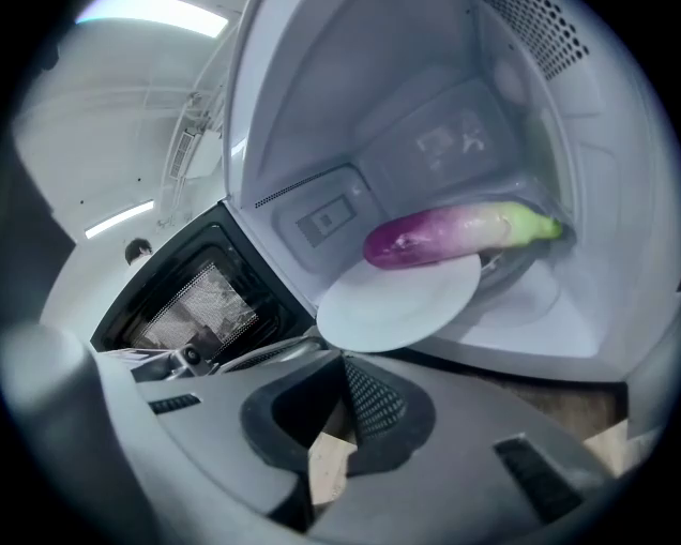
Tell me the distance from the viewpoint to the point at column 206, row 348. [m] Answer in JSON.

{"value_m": 0.190}

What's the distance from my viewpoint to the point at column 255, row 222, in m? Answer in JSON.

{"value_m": 0.199}

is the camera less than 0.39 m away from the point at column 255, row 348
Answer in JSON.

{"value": true}

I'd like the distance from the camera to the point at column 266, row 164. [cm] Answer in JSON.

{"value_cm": 12.9}

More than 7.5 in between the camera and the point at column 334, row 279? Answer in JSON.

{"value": true}

